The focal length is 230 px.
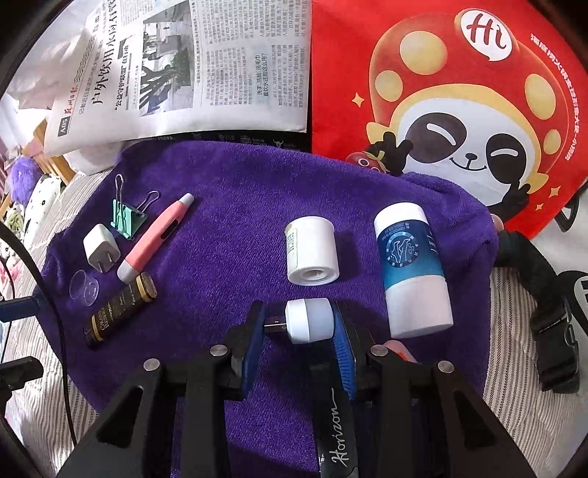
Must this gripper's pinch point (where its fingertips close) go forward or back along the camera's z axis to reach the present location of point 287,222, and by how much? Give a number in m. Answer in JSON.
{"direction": "forward", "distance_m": 0.029}

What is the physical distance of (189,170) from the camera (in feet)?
0.573

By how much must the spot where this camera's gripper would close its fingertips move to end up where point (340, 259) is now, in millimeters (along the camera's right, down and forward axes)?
(26, -30, 14)

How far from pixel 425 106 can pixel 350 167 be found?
0.066m

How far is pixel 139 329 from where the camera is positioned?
120 millimetres

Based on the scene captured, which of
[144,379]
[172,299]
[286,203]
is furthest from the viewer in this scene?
[286,203]

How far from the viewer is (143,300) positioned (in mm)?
122

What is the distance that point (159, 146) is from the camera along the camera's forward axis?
17.3 cm

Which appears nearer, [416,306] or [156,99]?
[416,306]

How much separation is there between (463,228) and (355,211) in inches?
3.06

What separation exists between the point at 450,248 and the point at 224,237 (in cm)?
15.8

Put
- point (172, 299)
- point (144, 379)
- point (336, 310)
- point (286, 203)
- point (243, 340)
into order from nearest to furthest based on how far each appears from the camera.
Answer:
point (144, 379), point (243, 340), point (336, 310), point (172, 299), point (286, 203)

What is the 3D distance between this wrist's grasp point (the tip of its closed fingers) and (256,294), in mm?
29

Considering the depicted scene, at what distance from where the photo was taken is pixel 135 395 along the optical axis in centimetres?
4.7

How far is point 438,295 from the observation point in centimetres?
9.4

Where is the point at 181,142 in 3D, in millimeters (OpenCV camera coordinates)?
(-106, -97, 169)

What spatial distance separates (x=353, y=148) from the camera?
146mm

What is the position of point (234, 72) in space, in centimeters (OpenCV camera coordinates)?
(-4.7, -13.0, 12.3)

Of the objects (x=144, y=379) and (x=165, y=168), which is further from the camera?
(x=165, y=168)

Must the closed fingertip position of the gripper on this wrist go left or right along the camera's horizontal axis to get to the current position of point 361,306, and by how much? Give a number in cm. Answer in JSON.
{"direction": "right", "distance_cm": 3.6}

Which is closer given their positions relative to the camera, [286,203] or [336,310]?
[336,310]

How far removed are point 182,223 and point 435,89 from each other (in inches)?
7.84

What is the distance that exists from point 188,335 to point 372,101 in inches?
7.20

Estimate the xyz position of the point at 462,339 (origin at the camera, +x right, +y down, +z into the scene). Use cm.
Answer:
(9.3, 5.1, 9.7)

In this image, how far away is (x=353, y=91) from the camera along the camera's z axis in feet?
0.370

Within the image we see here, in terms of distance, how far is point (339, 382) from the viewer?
0.097 meters

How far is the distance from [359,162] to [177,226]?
147mm
